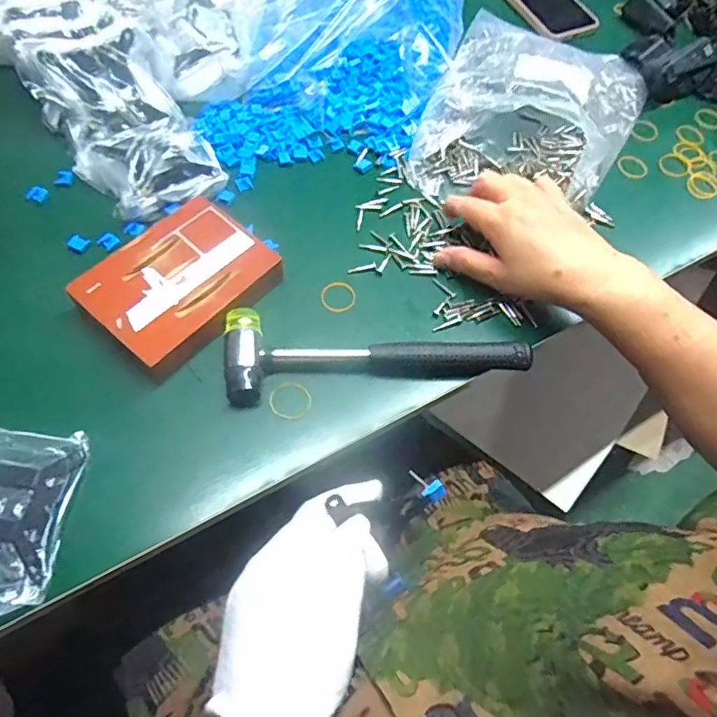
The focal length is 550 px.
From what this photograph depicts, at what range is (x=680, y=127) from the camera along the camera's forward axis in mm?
617

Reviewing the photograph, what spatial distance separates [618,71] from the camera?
621 mm

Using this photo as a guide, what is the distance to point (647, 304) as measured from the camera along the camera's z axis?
1.311ft

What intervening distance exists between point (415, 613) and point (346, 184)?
396 millimetres

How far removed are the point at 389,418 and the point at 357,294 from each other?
0.118 metres

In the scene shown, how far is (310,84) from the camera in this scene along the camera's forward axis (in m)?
0.566

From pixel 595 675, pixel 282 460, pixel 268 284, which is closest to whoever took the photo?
pixel 595 675

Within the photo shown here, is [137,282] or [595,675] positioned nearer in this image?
[595,675]

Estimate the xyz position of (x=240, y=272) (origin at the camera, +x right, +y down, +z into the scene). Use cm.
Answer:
(-9.5, -6.9, 44.1)

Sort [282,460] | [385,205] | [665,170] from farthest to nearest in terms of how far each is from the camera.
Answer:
[665,170] > [385,205] > [282,460]

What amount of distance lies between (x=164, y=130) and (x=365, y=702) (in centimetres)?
48.9

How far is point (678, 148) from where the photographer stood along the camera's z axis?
1.961 ft

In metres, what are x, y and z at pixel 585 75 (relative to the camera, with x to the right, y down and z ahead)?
(0.239, -0.298, 0.579)

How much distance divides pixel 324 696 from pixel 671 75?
26.79 inches

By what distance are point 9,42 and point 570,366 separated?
2.373 ft

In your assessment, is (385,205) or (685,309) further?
(385,205)

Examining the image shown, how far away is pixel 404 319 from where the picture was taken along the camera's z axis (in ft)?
1.548

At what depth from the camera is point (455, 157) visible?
0.556 m

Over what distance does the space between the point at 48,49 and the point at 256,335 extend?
0.325 metres

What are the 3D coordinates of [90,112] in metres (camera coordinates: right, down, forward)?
(-0.248, -0.227, 0.508)

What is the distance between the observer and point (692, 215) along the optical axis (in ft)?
1.860

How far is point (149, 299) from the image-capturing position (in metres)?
0.425

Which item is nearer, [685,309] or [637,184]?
[685,309]
